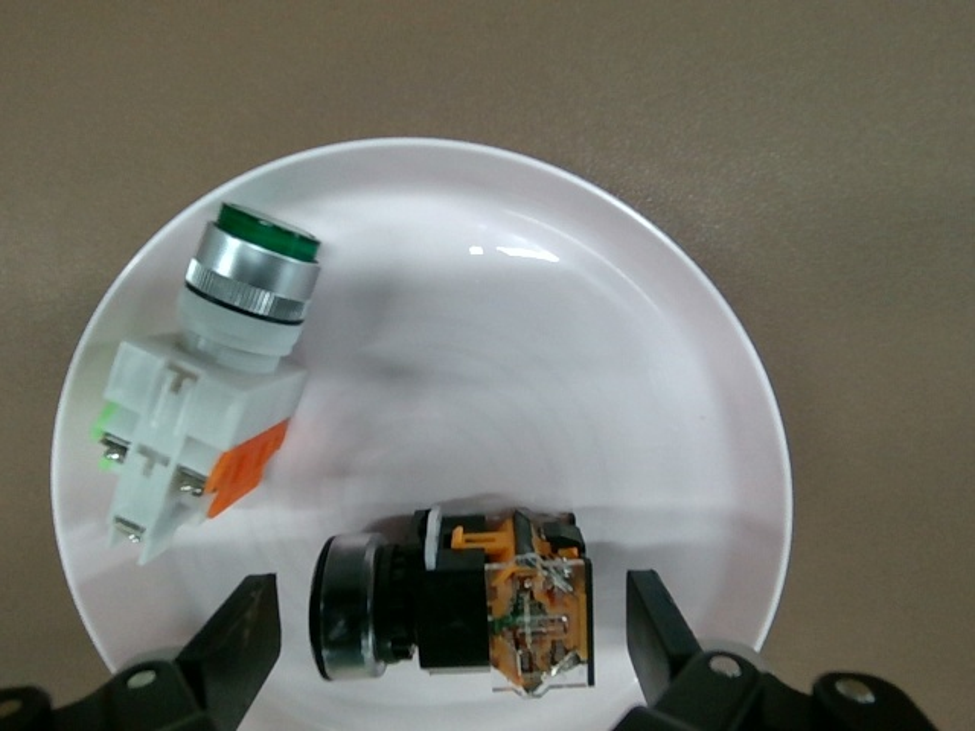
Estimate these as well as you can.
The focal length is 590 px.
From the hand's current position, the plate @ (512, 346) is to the right.
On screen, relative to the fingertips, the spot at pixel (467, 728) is lower.
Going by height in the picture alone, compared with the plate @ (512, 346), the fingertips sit lower.
